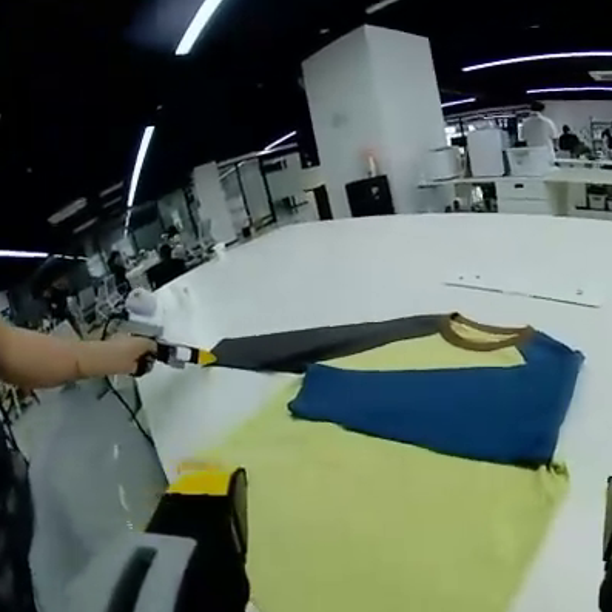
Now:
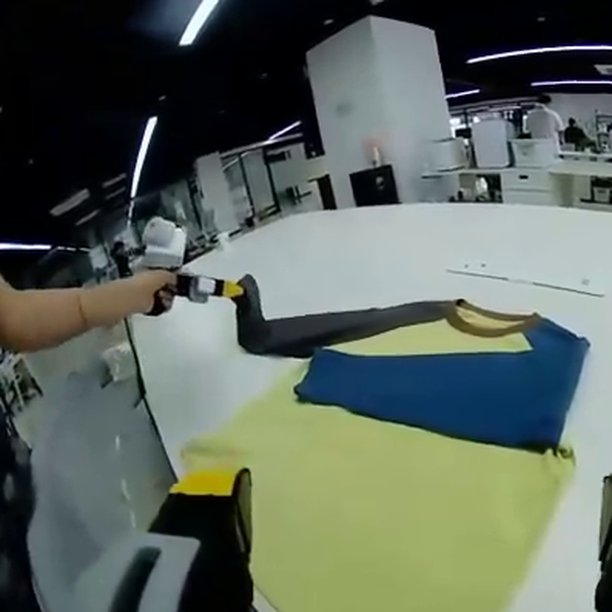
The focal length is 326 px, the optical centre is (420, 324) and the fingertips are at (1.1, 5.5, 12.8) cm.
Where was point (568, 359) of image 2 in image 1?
[562, 374]
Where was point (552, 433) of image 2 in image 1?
[546, 449]
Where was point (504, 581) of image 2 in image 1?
[499, 595]
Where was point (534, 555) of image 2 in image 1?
[528, 569]
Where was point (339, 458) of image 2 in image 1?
[334, 475]
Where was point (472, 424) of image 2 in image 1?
[465, 441]
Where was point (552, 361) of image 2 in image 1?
[546, 375]
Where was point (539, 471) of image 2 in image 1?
[533, 487]
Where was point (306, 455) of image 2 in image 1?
[300, 472]
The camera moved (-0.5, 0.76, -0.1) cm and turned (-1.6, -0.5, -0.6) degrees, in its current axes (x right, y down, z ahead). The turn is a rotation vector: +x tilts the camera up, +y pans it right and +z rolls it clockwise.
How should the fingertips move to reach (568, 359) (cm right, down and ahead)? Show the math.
In image 1: (562, 374)
Lens distortion: small
Without the rotation = (562, 374) rotated by (1.6, 0.5, 0.6) degrees = (564, 366)
Disparity in y = 366 - 359 = 7 px, too small to triangulate
Estimated depth ≈ 34.1 cm
Right of the camera ≈ 16.7 cm
Down from the camera ≈ 4.0 cm
From the fingertips = (right, down, depth) - fingertips = (16.7, 4.0, 34.1) - (1.1, 5.5, 12.8) = (15.6, -1.5, 21.3) cm
If I closed now, would that point be between the fingertips? no
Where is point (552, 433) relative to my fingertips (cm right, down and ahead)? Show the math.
In image 1: (546, 449)
Lens distortion: too large to triangulate
Estimated depth ≈ 26.3 cm
Right of the camera ≈ 11.8 cm
Down from the camera ≈ 9.7 cm
From the fingertips = (right, down, depth) - fingertips = (11.8, 9.7, 26.3) - (1.1, 5.5, 12.8) = (10.7, 4.2, 13.5) cm
If I closed now, would that point be between the fingertips? no
